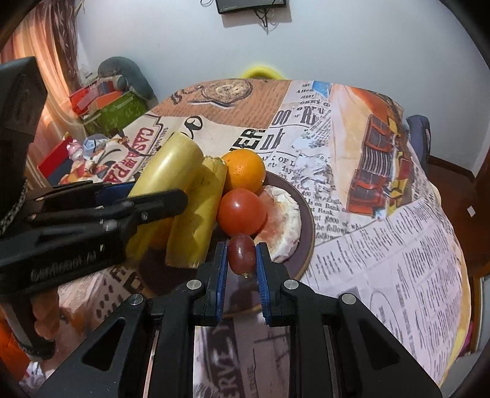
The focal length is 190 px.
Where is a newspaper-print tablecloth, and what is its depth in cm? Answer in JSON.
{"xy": [382, 250], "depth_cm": 14.8}
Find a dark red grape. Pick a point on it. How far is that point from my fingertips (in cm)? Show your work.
Where the fingertips would meet: at (241, 255), depth ≈ 12.9 cm
Dark red grape: at (241, 255), depth ≈ 11.4 cm
Forward = object depth − fingertip depth = 11.4 − 12.9 = -1.5 cm
Right of the fingertips ≈ 0.0 cm
Down from the fingertips ≈ -0.4 cm
Total distance = √(forward² + right² + down²) = √((-1.5)² + 0.0² + (-0.4)²) = 1.6 cm
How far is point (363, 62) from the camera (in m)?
0.696
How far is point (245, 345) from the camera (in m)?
0.124
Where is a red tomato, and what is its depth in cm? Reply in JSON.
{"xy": [241, 211], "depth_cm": 17.0}
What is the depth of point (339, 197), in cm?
20.4
